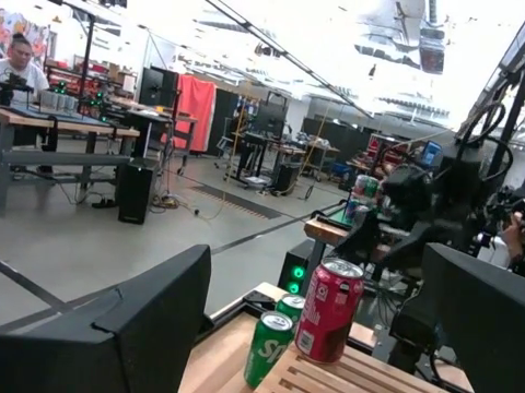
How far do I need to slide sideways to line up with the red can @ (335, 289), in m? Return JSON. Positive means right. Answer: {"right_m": 0.046}
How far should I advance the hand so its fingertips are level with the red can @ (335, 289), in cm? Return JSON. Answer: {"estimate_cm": 26.6}
